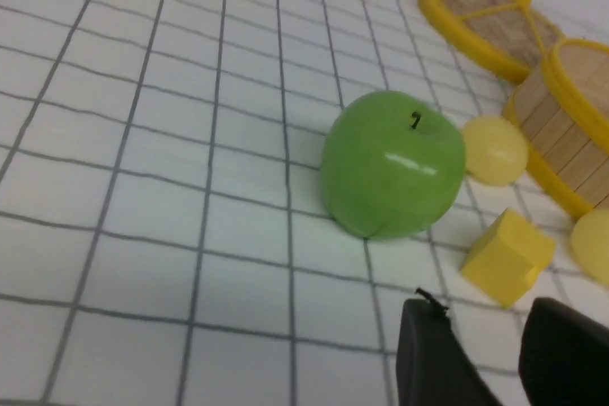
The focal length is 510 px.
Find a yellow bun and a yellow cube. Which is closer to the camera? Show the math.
Yellow bun: pixel (606, 246), depth ≈ 34.1 cm
Yellow cube: pixel (507, 256), depth ≈ 28.7 cm
Comparison: 28.7 < 34.1
Closer: yellow cube
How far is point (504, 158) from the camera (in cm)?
37.0
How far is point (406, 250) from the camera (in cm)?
30.4
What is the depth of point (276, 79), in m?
0.37
